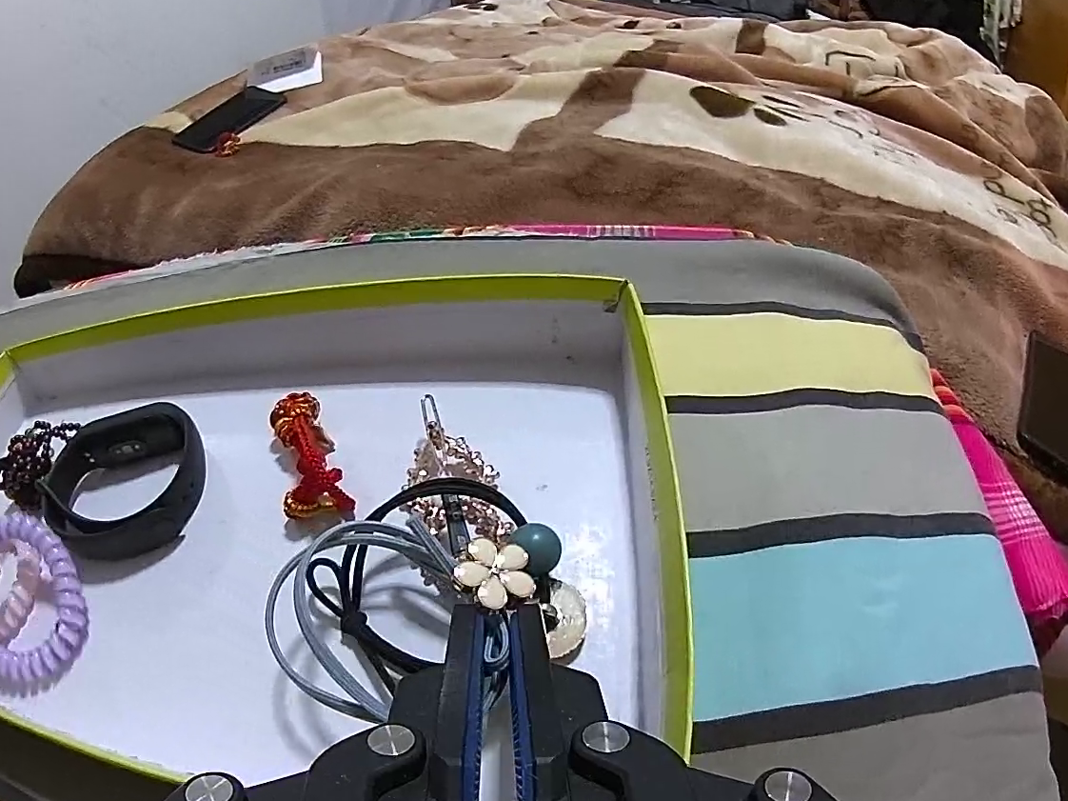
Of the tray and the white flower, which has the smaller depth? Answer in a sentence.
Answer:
Of the tray and the white flower, the lower depth value goes to the white flower.
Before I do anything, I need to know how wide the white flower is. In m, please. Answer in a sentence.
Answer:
Width-wise, the white flower comes in at 0.016 metres.
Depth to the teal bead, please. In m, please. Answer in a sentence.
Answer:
Seen from the camera, the teal bead lies at a depth of 0.136 metres.
